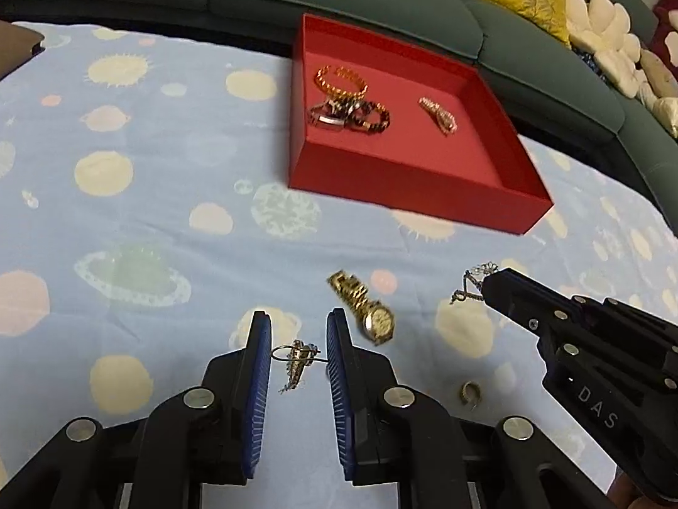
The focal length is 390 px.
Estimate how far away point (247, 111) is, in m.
0.34
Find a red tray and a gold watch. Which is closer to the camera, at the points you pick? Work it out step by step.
Red tray: pixel (482, 192), depth ≈ 29.3 cm
Gold watch: pixel (374, 317), depth ≈ 23.6 cm
Comparison: 23.6 < 29.3
Closer: gold watch
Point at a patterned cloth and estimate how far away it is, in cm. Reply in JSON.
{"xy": [95, 232], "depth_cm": 22.5}
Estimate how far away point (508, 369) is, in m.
0.25
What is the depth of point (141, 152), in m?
0.28
